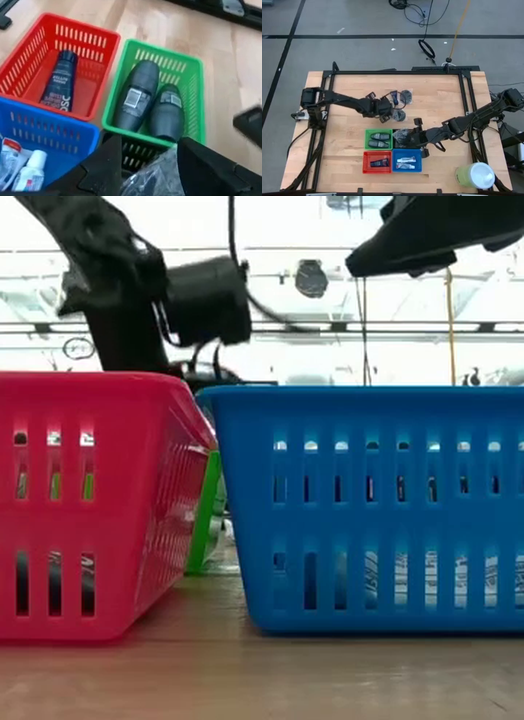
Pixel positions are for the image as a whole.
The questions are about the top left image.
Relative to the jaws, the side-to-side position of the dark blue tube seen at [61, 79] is ninety-four millimetres to the left.
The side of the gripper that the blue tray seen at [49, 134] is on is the left.
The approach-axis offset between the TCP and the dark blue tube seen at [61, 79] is one hundred ninety-five millimetres.
